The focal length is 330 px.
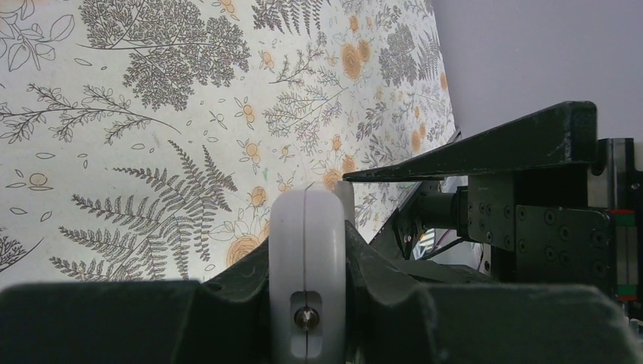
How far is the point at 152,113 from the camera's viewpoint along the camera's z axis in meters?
0.233

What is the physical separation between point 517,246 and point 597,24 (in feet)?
2.142

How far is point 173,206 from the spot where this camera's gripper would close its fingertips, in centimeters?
14.5

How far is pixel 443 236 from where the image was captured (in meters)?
0.653

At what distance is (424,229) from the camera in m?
0.572

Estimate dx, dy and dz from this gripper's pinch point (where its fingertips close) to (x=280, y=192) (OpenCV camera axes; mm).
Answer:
(-40, -12, 180)

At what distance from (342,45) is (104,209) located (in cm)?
33.2

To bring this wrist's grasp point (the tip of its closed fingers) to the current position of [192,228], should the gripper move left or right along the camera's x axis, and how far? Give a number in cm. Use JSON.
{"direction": "left", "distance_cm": 10.0}

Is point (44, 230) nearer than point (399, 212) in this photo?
Yes

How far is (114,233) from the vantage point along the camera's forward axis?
0.697 ft

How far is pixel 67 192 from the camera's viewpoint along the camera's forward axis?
7.62 inches

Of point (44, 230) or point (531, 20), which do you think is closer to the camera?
point (44, 230)

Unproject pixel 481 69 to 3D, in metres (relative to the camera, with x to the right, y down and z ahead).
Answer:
(0.343, -0.252, 0.701)

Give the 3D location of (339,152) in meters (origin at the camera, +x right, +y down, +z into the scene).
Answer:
(0.020, -0.042, 0.408)

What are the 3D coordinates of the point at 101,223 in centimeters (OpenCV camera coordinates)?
(-14.2, 2.4, 20.7)

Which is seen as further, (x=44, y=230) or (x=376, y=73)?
(x=376, y=73)

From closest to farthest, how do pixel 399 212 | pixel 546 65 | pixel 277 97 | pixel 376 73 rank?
pixel 277 97
pixel 376 73
pixel 399 212
pixel 546 65

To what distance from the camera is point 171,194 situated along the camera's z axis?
0.798 feet

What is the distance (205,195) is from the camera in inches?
10.44

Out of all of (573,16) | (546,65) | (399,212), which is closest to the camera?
(399,212)

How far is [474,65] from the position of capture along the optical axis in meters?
0.705

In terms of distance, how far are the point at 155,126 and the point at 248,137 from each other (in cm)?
8.3

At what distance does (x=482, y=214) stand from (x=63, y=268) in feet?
0.807

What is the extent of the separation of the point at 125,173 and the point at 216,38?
0.136 m

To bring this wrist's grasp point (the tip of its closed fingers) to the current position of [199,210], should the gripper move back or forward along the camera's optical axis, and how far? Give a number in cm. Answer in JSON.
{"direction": "forward", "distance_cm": 11.1}

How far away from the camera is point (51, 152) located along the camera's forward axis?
0.189 meters

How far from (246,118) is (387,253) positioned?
30.6cm
